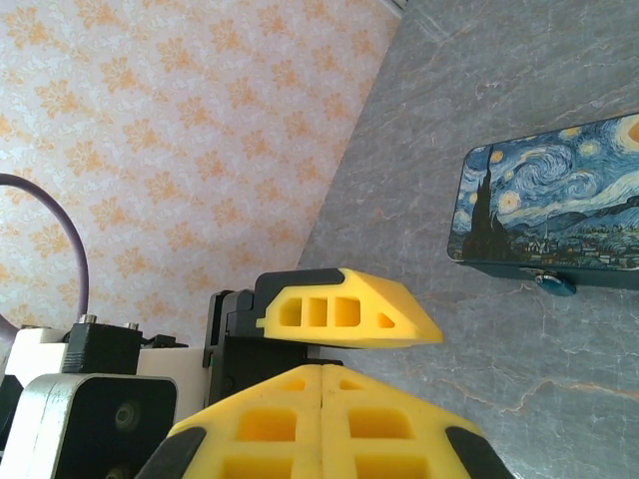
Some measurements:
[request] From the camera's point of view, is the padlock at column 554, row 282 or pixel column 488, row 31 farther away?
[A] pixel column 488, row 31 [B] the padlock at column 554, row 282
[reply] [A] pixel column 488, row 31
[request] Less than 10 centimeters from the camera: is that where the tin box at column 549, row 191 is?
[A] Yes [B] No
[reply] [B] No
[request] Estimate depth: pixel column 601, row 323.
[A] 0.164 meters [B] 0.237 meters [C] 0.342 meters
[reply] [C] 0.342 meters
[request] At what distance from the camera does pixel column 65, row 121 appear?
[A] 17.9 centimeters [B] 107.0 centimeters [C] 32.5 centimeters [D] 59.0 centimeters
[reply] [D] 59.0 centimeters
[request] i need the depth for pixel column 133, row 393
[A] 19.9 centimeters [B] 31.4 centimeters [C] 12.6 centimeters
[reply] [C] 12.6 centimeters
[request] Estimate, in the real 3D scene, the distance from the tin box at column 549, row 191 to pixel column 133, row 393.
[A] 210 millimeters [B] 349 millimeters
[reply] [B] 349 millimeters
